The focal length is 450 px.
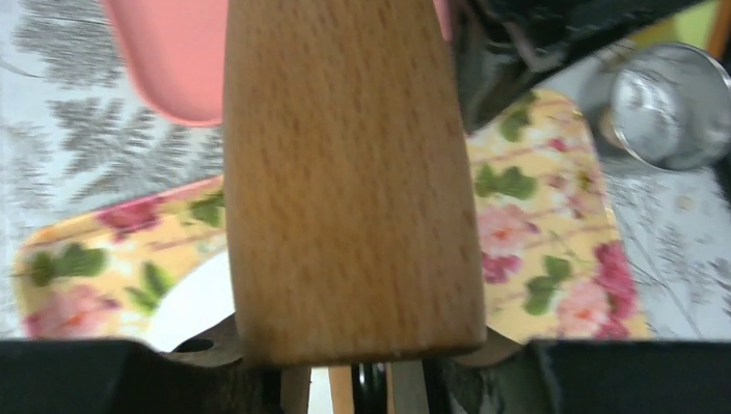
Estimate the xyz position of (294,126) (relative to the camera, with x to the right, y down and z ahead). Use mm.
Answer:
(-10, -12, 65)

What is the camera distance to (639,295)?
10.31 inches

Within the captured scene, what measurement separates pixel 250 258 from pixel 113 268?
19.1cm

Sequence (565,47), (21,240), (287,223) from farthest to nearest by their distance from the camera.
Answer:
1. (21,240)
2. (565,47)
3. (287,223)

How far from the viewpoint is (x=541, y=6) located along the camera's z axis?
140 millimetres

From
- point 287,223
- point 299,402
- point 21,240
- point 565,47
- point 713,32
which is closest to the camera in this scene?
point 287,223

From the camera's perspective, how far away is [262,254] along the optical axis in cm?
6.5

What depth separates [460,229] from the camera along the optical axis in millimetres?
67

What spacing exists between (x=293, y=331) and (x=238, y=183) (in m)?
0.024

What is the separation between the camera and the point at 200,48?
230 mm

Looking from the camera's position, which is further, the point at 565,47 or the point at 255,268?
the point at 565,47

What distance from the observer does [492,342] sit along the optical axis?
0.076m

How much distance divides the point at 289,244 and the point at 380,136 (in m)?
0.020

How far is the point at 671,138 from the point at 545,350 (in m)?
0.294

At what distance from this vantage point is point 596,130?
250 millimetres

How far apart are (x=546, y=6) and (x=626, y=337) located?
203 millimetres

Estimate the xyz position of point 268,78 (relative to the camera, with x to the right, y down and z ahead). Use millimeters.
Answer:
(-15, -20, 68)

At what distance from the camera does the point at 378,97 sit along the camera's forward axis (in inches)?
2.62

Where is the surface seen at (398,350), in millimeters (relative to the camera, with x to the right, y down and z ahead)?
(4, 19, 60)

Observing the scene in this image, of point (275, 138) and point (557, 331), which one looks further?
point (557, 331)

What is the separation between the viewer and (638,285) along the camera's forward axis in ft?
0.860

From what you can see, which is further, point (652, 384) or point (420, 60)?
point (420, 60)

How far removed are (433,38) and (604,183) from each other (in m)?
0.226
